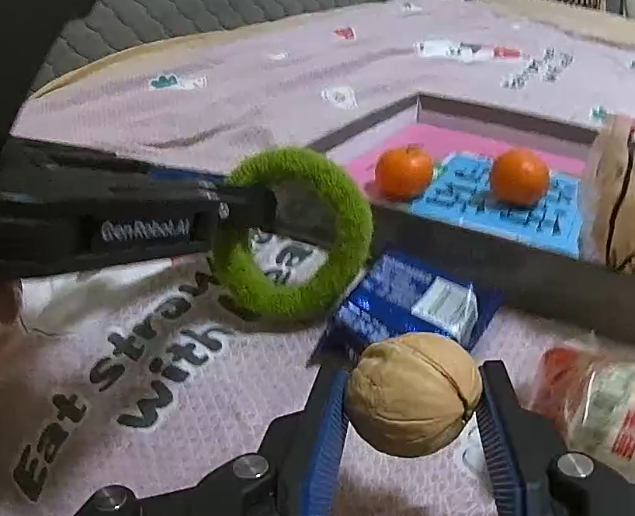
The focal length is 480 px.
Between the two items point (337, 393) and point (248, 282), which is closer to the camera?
point (337, 393)

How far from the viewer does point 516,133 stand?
1.267ft

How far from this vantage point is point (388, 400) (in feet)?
0.332

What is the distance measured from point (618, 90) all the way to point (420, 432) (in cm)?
63.1

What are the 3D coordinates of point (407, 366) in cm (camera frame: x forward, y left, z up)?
(10.4, -2.0, -2.4)

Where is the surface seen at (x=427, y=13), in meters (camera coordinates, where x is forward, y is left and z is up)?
(0.871, -0.207, 0.505)

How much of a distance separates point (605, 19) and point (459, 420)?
160.3 cm

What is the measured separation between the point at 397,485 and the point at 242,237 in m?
0.122

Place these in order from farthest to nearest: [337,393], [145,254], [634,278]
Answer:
1. [634,278]
2. [145,254]
3. [337,393]

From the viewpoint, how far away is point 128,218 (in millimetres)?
117

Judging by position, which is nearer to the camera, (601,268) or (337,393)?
(337,393)

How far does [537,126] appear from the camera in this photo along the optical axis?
376 millimetres

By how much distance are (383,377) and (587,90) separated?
581 millimetres

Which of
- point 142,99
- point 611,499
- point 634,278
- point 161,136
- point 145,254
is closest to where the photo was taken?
point 611,499

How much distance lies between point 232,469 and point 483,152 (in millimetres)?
354

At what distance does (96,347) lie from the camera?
0.213 meters

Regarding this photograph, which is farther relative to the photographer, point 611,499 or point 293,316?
point 293,316

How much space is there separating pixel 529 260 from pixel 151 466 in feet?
0.604

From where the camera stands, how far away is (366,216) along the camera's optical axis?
7.96 inches

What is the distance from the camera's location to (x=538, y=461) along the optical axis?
72 millimetres

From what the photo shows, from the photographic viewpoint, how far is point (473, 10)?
0.945 metres

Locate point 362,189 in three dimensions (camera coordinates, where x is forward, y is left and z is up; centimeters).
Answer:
(31.7, -3.0, 4.6)

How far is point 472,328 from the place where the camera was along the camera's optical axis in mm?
192
